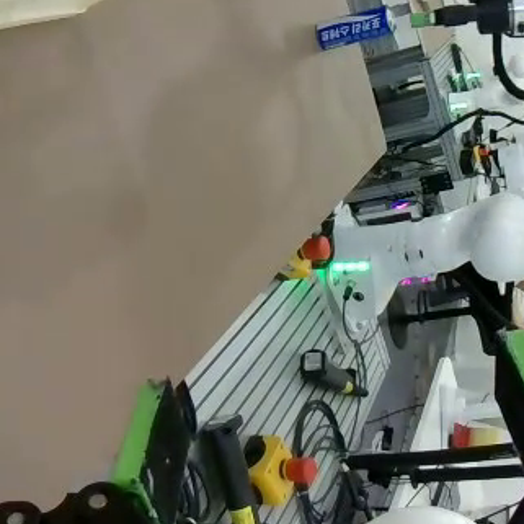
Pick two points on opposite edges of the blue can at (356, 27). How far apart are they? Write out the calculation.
Actual size ≈ 13.8 cm
Edges: (317, 39), (392, 18)
Apparent size = sqrt((392 - 317)^2 + (39 - 18)^2) = 78 px
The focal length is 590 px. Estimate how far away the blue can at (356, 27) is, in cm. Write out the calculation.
Distance from the camera = focal length * actual size / apparent size = 590 * 13.8 / 78 = 104.4 cm
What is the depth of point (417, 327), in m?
3.864
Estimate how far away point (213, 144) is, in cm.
66.4
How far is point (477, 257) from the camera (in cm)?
102.7
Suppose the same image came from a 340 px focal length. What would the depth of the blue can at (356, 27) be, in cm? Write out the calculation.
Distance from the camera = focal length * actual size / apparent size = 340 * 13.8 / 78 = 60.2 cm
